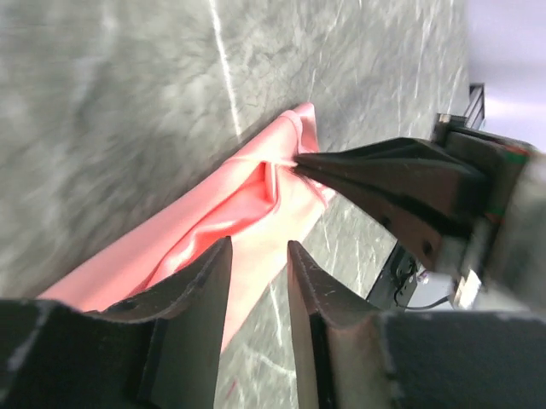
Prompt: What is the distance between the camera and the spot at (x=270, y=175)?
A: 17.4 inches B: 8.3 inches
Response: B

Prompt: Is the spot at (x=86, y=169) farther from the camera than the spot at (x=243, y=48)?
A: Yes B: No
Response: B

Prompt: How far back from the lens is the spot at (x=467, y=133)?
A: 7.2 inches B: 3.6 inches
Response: A

